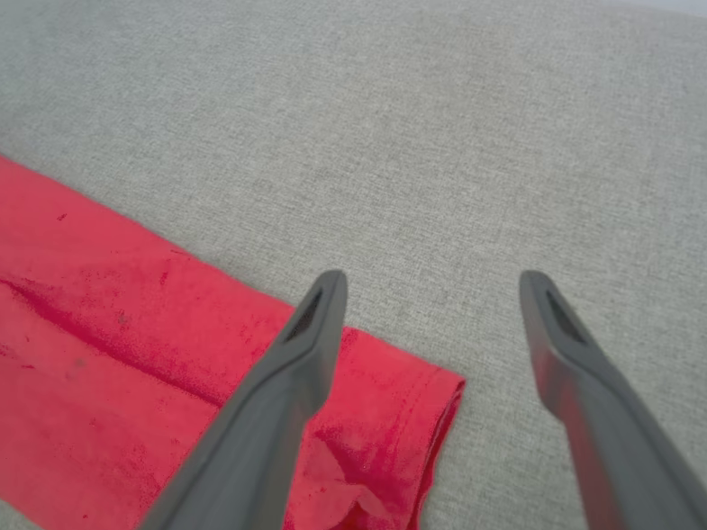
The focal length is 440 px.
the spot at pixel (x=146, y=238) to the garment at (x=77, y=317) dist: 2.0 inches
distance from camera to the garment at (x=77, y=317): 9.7 inches
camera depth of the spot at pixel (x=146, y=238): 10.1 inches
